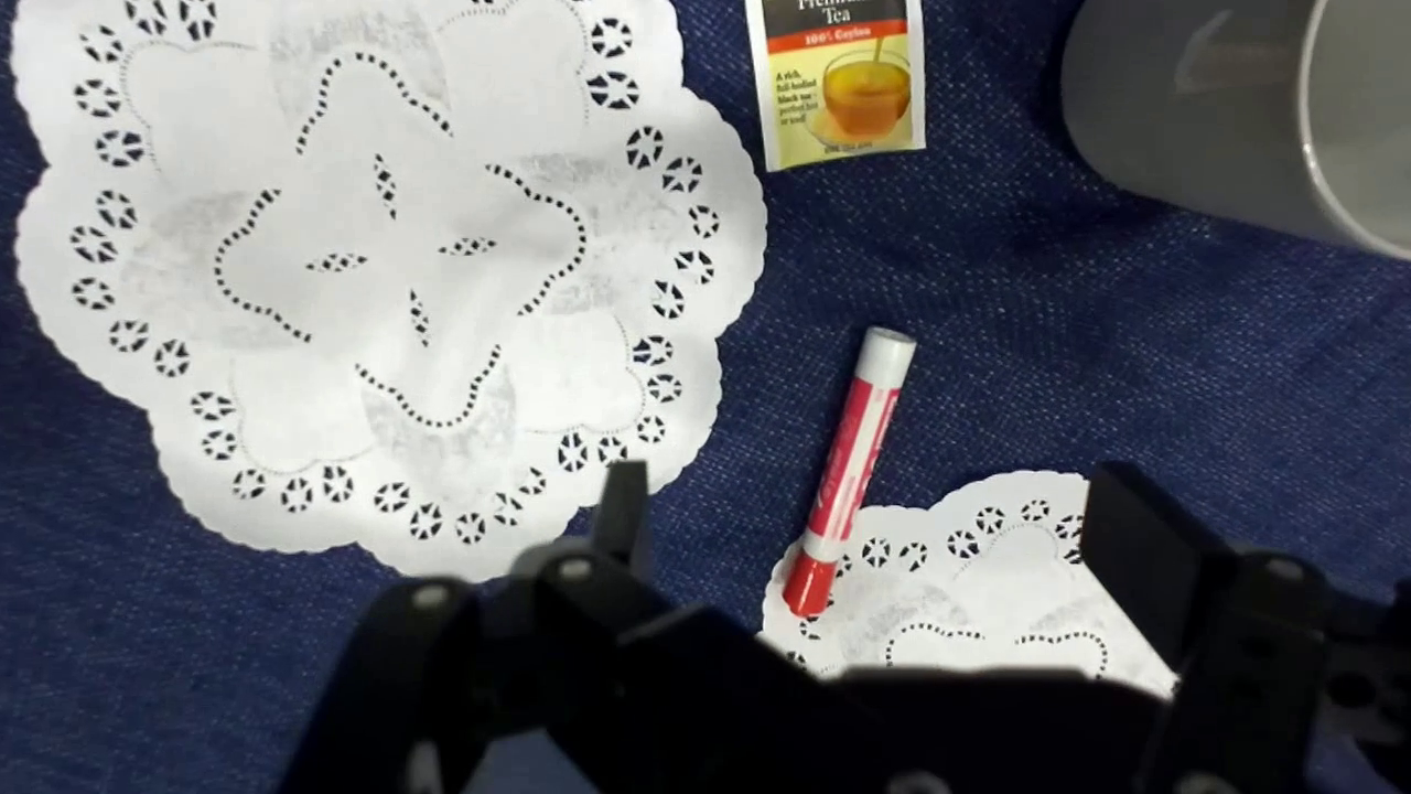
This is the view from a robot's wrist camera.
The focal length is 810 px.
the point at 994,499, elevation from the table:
0mm
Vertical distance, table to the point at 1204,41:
73mm
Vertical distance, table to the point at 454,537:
0mm
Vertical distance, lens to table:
282mm
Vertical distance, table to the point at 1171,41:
58mm
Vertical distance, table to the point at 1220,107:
80mm
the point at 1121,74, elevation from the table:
34mm
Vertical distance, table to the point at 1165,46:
55mm
